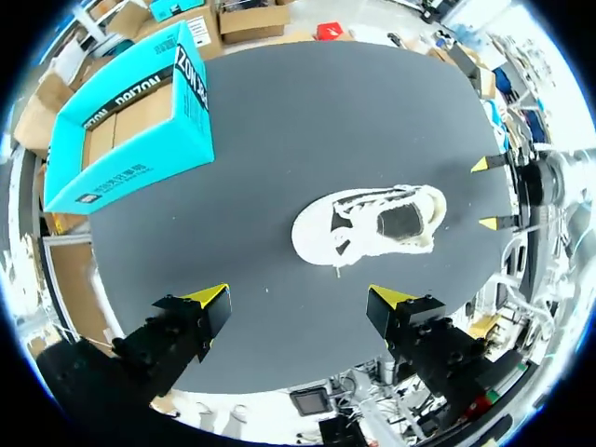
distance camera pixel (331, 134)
approximately 30.3 cm
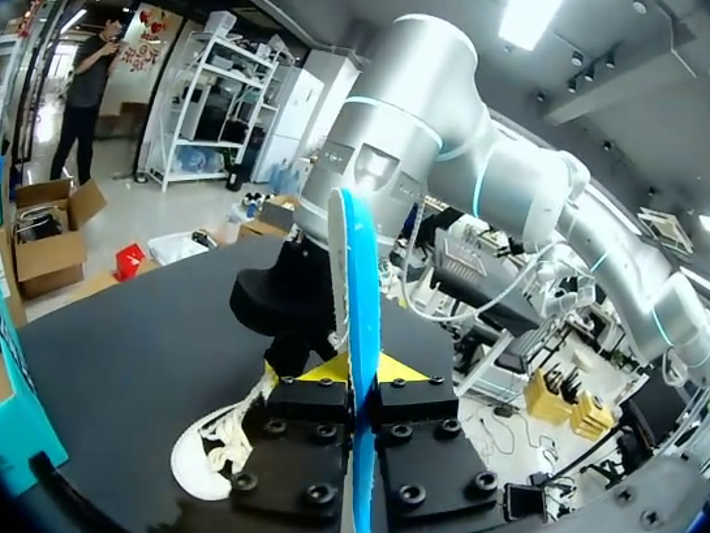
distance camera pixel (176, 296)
approximately 46.4 cm
